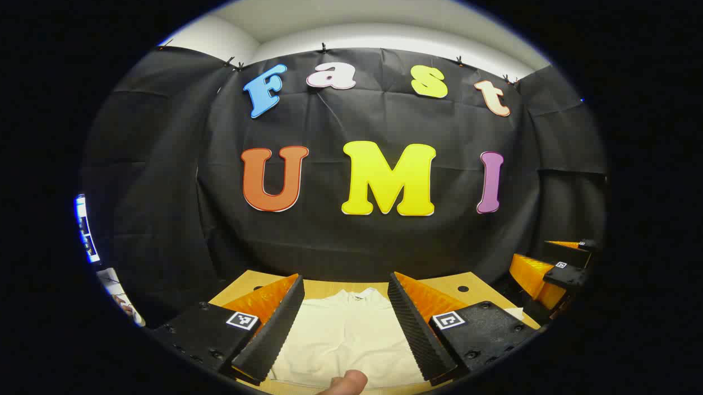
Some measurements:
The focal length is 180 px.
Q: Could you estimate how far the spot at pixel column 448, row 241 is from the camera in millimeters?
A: 638 millimetres
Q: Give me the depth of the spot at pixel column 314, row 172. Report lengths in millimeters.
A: 653 millimetres
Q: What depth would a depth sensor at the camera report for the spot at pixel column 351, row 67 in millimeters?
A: 636 millimetres
